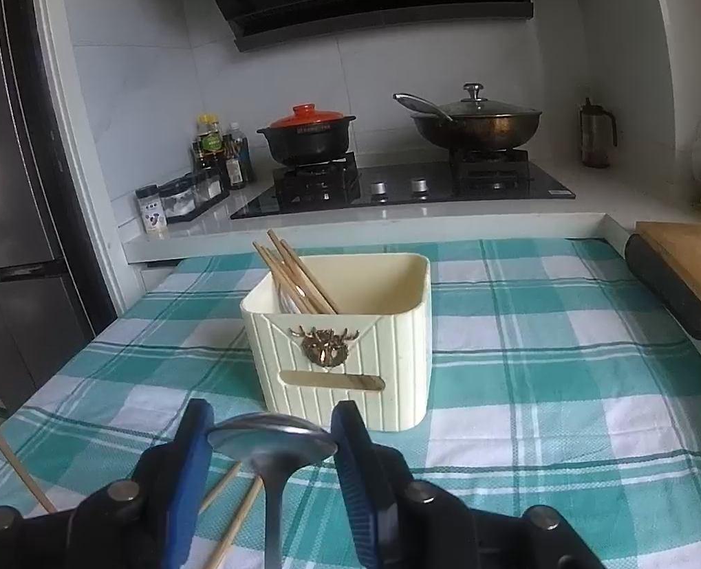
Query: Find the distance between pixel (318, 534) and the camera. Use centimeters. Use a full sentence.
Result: Measured from the camera, pixel (318, 534) is 27.9 centimeters away.
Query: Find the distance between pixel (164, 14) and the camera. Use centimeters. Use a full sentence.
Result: Measured from the camera, pixel (164, 14) is 101.6 centimeters away.
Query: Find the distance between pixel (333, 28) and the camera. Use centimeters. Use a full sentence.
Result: Measured from the camera, pixel (333, 28) is 105.1 centimeters away.
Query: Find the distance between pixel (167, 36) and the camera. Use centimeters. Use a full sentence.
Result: Measured from the camera, pixel (167, 36) is 104.6 centimeters away.
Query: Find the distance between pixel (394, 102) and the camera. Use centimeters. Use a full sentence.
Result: Measured from the camera, pixel (394, 102) is 119.5 centimeters away.
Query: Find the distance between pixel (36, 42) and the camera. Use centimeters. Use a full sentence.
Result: Measured from the camera, pixel (36, 42) is 61.0 centimeters away.
